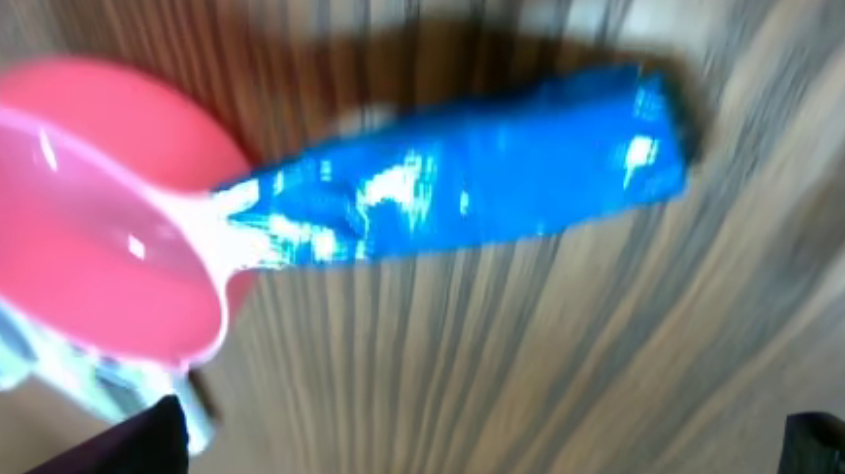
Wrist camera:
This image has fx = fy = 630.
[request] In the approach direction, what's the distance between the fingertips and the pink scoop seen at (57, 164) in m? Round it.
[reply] Approx. 0.06 metres.
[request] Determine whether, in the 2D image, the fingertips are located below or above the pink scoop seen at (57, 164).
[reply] Below.
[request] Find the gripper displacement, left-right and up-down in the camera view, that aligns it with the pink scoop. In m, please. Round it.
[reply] 0.10 metres to the left and 0.02 metres up.
